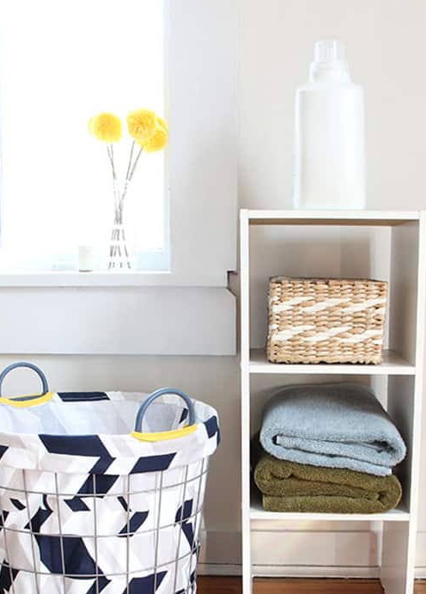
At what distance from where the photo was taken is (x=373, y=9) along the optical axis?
161cm

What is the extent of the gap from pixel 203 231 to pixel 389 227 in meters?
0.37

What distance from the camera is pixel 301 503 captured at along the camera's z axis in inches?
54.5

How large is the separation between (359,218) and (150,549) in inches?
25.3

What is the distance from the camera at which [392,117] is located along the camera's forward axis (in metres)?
1.62

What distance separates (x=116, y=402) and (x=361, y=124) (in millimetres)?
689

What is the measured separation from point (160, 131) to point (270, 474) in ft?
2.48

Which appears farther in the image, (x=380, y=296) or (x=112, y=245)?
(x=112, y=245)

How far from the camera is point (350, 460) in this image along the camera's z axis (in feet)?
4.53

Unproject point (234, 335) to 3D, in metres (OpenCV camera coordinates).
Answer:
(0.04, 0.08, 1.63)

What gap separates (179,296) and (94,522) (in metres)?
0.54

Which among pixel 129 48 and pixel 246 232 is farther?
pixel 129 48

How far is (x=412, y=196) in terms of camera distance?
5.35 ft

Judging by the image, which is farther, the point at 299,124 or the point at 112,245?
the point at 112,245

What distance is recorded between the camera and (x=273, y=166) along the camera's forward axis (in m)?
1.63

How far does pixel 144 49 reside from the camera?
1.76 m

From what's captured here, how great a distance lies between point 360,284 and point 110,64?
0.77m

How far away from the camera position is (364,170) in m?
1.42

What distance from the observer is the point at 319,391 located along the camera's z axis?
1564 mm

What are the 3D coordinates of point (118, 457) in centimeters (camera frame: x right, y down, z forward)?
(-14, 24, 120)

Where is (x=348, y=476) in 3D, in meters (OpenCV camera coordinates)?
(0.23, 0.31, 1.38)
